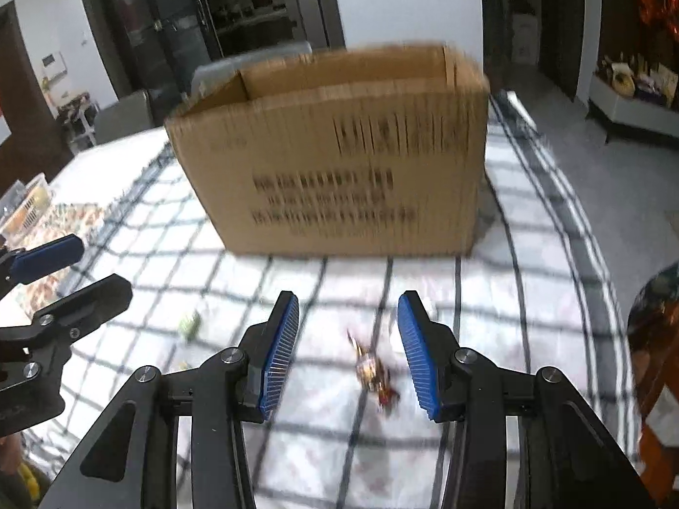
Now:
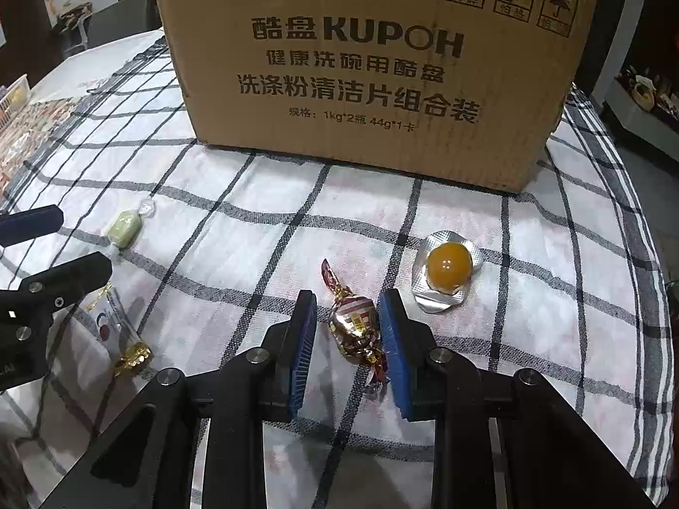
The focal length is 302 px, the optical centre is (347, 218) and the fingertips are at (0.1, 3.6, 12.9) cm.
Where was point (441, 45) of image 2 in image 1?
[378, 179]
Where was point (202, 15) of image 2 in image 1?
[216, 175]
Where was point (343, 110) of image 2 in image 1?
[326, 226]
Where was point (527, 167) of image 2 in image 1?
[467, 234]
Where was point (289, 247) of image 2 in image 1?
[307, 324]
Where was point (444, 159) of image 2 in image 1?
[403, 243]
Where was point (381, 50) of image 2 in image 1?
[340, 188]
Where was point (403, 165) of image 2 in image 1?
[376, 250]
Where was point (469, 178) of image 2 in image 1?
[426, 251]
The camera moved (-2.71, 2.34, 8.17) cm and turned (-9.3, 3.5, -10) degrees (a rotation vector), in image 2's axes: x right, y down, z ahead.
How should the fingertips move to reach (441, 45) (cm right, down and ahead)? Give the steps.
In image 1: (378, 179)
Lens distortion: too large to triangulate
Estimated depth ≈ 11.7 cm
Right of the camera ≈ 4.3 cm
Down from the camera ≈ -7.9 cm
From the fingertips = (right, down, depth) − fingertips = (4.3, -7.9, 11.7) − (0.1, 3.6, 12.9) = (4.2, -11.5, -1.2) cm
Would closing now pinch that exact spot? no
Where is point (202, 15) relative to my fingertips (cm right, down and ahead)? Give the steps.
In image 1: (216, 175)
Lens distortion: too large to triangulate
Estimated depth ≈ 12.3 cm
Right of the camera ≈ -7.9 cm
Down from the camera ≈ -11.0 cm
From the fingertips = (right, down, depth) − fingertips = (-7.9, -11.0, 12.3) − (0.1, 3.6, 12.9) = (-8.0, -14.6, -0.6) cm
Would closing now pinch that exact spot? no
